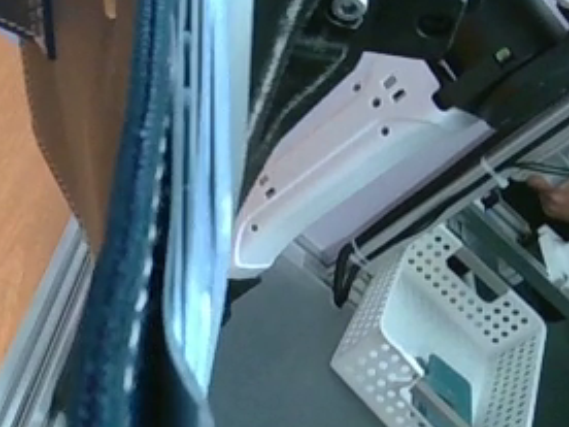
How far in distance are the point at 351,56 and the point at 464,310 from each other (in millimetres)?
947

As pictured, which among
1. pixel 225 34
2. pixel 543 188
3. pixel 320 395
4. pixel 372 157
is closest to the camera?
pixel 225 34

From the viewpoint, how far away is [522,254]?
1.49 meters

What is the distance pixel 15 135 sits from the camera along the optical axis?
72.0 cm

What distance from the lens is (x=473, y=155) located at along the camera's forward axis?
2.961 ft

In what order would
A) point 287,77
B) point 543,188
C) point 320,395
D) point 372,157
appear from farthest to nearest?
point 543,188 → point 320,395 → point 372,157 → point 287,77

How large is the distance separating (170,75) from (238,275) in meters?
0.49

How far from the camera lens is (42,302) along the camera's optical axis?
2.069 ft

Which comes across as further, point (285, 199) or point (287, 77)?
point (285, 199)

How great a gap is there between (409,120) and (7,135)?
0.39 m

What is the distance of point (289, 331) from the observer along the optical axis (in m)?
0.86

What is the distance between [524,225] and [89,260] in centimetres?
107.0

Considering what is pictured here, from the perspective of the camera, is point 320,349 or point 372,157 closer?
point 372,157

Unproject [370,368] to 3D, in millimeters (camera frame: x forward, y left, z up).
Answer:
(851, -84, -158)

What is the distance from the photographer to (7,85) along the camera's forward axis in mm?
749

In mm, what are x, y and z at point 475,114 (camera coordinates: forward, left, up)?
(481, -105, 56)

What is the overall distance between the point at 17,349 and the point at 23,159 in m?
0.20

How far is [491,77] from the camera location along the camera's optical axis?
1.539 ft

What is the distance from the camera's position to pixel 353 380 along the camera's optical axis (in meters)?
0.87

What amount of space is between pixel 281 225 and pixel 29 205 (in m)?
0.26

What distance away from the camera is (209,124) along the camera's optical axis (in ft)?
0.28

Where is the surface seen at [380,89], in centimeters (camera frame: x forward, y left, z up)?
(50.5, -5.6, 7.5)
